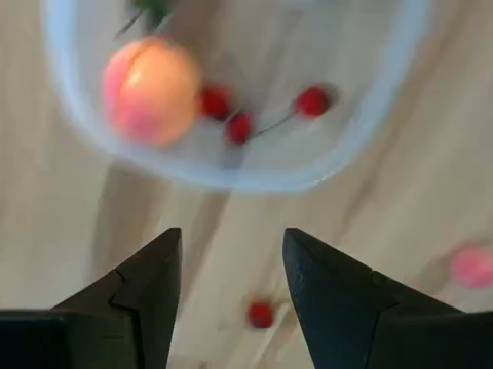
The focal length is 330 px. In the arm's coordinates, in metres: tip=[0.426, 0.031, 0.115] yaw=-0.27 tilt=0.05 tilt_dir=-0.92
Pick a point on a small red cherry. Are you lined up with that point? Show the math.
Small red cherry: at (239, 124)
Where the gripper would land: (217, 148)
Gap right in the picture: about 0.014 m
Gap up in the picture: about 0.016 m
Picture right, in the arm's axes = (cos(yaw), sin(yaw)) = (cos(-0.27), sin(-0.27)) = (0.964, -0.267)
Picture up, in the arm's axes = (-sin(yaw), cos(yaw)) = (0.267, 0.964)
Move = gap right * picture right + gap up * picture up = 0.014 * (0.964, -0.267) + 0.016 * (0.267, 0.964) = (0.018, 0.012) m
Goal = tip + move = (0.426, 0.031) + (0.018, 0.012) = (0.444, 0.043) m
Length of the move = sqrt(0.018^2 + 0.012^2) = 0.022 m
Lined up (within 0.02 m)? 0.022 >= 0.02, so no
